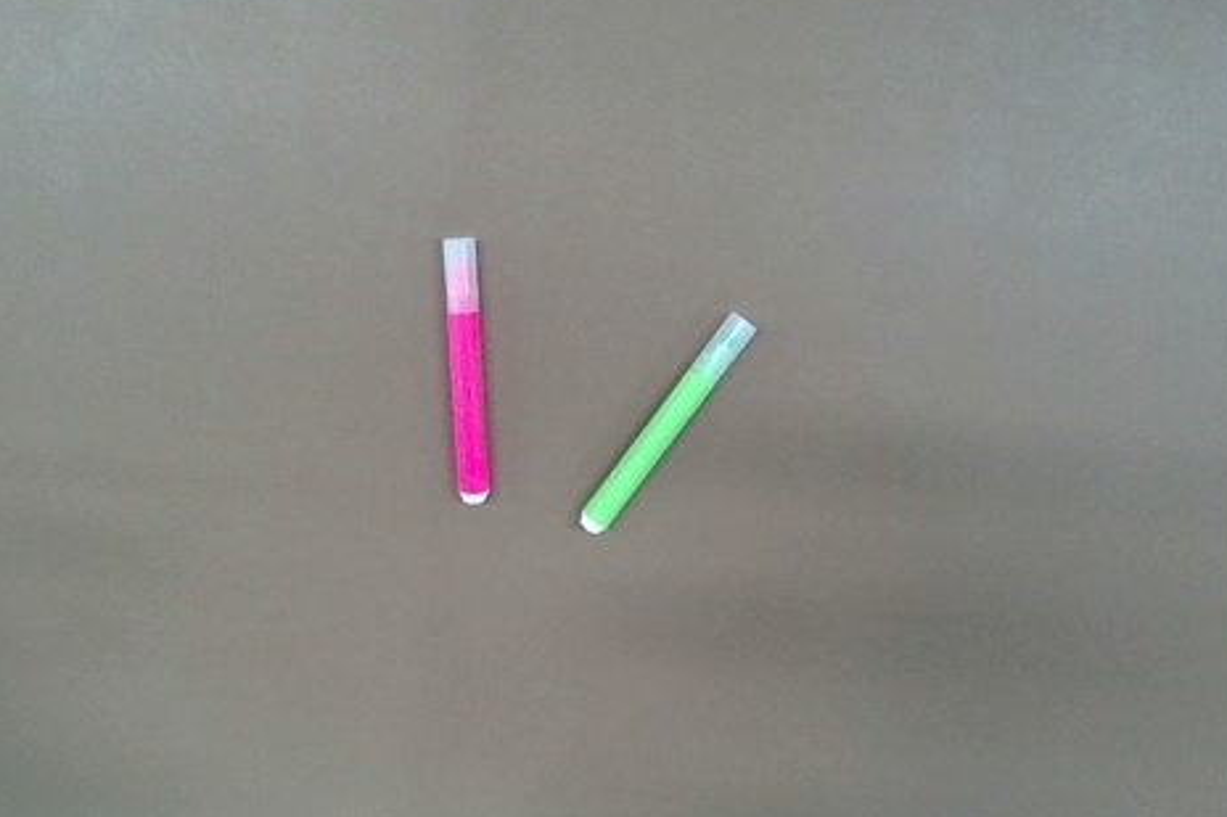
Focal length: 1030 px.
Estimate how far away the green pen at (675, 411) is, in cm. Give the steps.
Actual size: about 13.4 cm
Edge pixels: (586, 530), (745, 319)
Apparent size = sqrt((745 - 586)^2 + (530 - 319)^2) = 264 px
Distance from the camera = focal length * actual size / apparent size = 1030 * 13.4 / 264 = 52.3 cm
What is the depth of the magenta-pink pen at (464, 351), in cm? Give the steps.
Actual size: about 13.1 cm
Edge pixels: (458, 238), (474, 502)
Apparent size = sqrt((474 - 458)^2 + (502 - 238)^2) = 264 px
Distance from the camera = focal length * actual size / apparent size = 1030 * 13.1 / 264 = 51.1 cm
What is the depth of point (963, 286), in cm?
51.0
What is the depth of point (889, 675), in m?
0.571
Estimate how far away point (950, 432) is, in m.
0.532
